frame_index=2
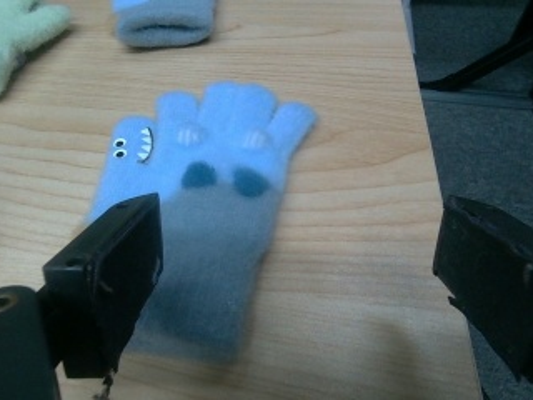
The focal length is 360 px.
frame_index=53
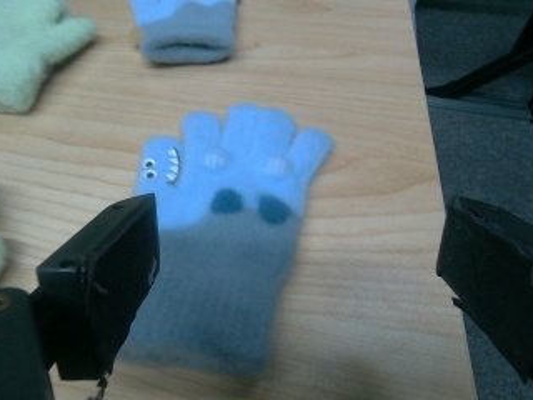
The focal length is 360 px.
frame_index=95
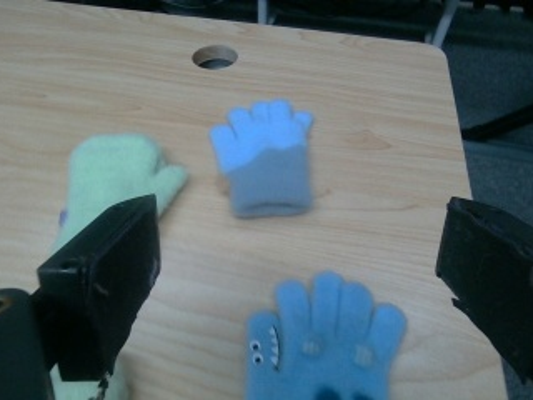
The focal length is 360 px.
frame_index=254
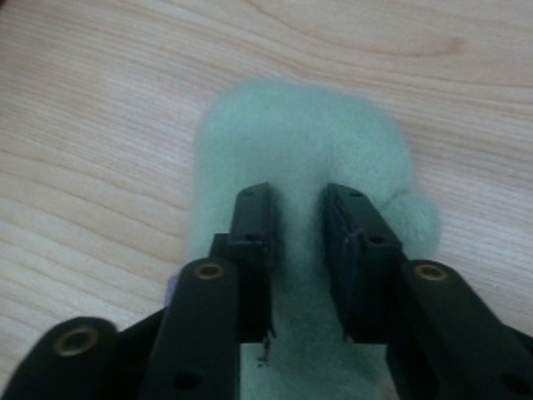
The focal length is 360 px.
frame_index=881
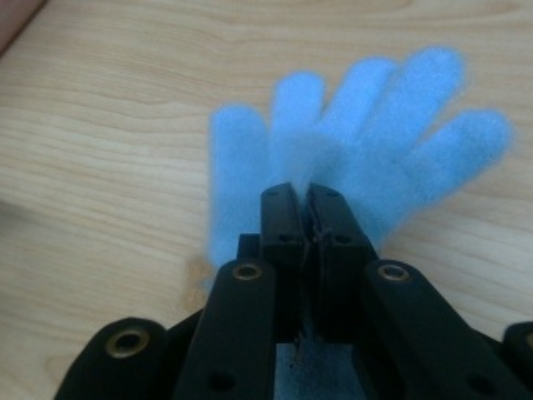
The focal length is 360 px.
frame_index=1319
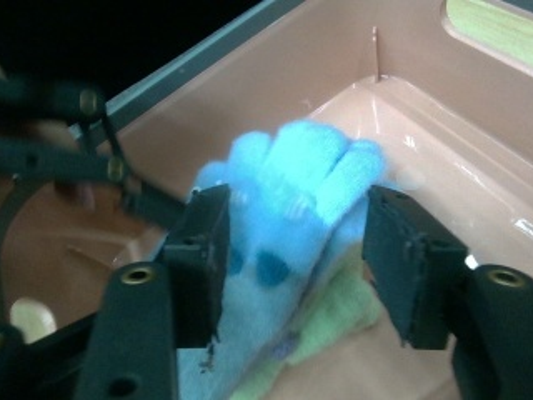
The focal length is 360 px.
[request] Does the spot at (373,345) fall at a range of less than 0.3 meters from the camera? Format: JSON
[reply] {"result": true}
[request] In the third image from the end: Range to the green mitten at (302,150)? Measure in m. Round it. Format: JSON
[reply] {"result_m": 0.10}
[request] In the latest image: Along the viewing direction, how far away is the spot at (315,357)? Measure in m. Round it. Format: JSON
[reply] {"result_m": 0.18}
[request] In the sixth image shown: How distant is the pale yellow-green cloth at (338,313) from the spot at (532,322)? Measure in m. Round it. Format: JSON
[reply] {"result_m": 0.10}
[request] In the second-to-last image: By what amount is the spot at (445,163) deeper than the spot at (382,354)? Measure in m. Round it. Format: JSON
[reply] {"result_m": 0.07}
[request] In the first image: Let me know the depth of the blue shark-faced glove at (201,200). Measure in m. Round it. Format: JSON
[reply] {"result_m": 0.13}
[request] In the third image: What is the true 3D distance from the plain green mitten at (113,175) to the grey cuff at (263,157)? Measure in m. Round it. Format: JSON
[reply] {"result_m": 0.11}
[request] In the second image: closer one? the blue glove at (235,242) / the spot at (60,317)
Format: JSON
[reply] {"result": "spot at (60,317)"}
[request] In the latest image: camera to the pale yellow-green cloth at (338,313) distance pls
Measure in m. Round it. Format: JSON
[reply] {"result_m": 0.16}
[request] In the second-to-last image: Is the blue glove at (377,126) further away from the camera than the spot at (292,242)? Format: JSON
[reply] {"result": true}
